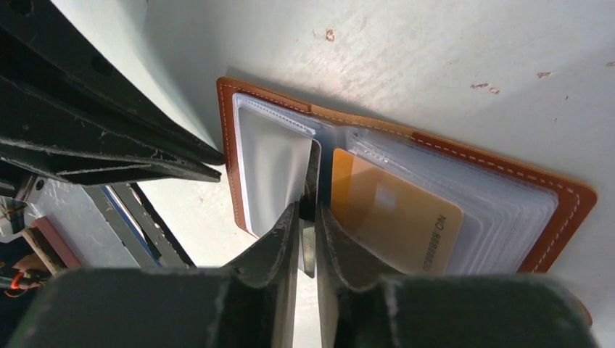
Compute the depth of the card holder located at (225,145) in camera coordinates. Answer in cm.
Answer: 18.0cm.
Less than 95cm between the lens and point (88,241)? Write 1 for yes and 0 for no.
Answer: 1
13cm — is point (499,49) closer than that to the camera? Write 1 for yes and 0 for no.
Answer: 1
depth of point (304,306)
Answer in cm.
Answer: 21.8cm.
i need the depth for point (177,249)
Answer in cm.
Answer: 30.7cm.
